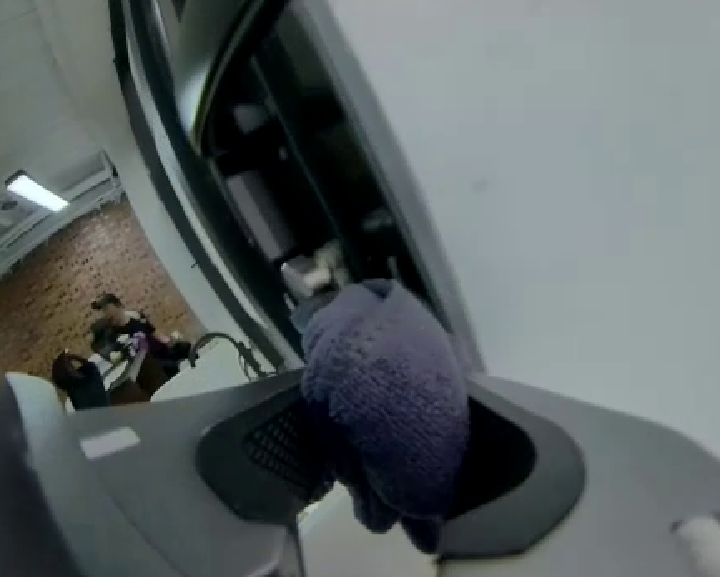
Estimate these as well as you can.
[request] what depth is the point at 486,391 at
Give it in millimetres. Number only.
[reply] 83
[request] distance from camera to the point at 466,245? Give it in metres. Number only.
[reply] 0.107
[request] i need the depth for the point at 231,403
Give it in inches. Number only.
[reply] 3.0
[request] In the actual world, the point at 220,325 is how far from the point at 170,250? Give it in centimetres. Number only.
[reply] 87.7
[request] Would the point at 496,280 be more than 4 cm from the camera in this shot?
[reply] yes
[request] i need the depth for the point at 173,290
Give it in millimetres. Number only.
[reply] 3293
